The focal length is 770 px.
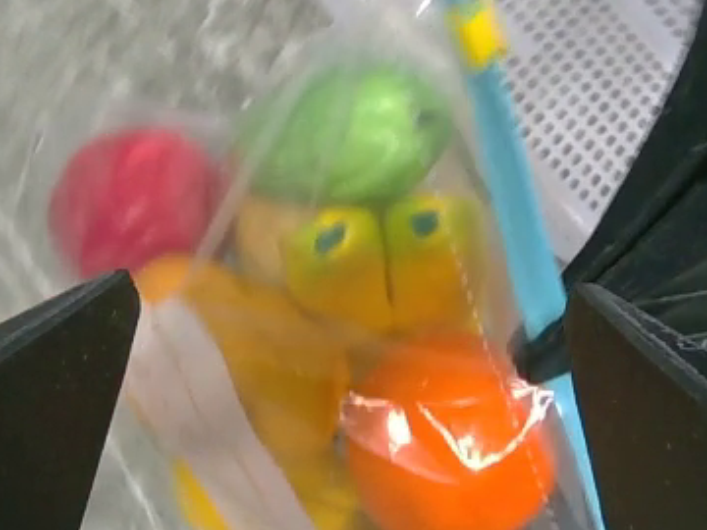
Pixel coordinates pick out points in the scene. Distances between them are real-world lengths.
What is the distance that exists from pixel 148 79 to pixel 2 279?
0.13 metres

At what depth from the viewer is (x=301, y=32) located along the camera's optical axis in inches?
18.34

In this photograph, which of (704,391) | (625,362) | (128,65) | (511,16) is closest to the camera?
(704,391)

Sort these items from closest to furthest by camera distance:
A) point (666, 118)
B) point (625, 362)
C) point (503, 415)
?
point (625, 362) < point (666, 118) < point (503, 415)

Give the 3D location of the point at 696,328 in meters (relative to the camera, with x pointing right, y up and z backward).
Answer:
(0.103, -0.019, -0.230)

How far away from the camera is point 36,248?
1.304 ft

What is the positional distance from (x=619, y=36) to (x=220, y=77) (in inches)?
11.55

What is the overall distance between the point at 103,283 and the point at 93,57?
1.062 feet

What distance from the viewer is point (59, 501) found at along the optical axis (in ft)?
0.40

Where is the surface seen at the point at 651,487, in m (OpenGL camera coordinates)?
(0.040, -0.030, -0.104)

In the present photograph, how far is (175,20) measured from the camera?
44.2cm

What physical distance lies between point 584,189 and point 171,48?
0.28 meters

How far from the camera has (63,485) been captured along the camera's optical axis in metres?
0.12

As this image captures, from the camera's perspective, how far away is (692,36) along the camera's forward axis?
188mm

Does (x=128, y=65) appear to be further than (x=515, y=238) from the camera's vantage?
Yes

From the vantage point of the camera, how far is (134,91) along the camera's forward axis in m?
0.43

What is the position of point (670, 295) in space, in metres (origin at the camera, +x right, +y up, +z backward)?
(0.087, -0.008, -0.210)

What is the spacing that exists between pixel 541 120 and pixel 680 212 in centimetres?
32.5

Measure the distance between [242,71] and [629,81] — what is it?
277mm

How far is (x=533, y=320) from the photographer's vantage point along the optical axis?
21.8 centimetres

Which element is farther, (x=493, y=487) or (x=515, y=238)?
(x=493, y=487)

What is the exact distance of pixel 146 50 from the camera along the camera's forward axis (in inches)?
17.06

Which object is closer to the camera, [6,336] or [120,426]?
[6,336]
